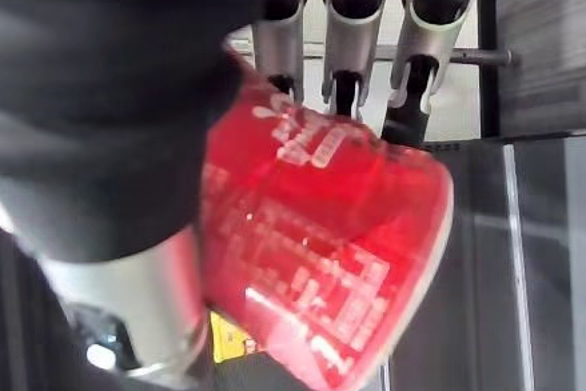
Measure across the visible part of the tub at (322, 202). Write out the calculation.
True size ≈ 5.8 cm
Endpoints: (257, 341), (360, 124)
Size in the image = √((360 - 257)² + (341 - 124)²) = 240 px
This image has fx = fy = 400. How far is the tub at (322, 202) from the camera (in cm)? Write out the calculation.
Distance from the camera = focal length × true size / size in the image = 400 × 5.8 / 240 = 9.7 cm
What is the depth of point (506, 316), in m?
0.756
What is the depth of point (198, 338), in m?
0.089
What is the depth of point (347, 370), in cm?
8.5
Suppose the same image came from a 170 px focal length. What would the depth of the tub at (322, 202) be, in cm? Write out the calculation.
Distance from the camera = focal length × true size / size in the image = 170 × 5.8 / 240 = 4.1 cm
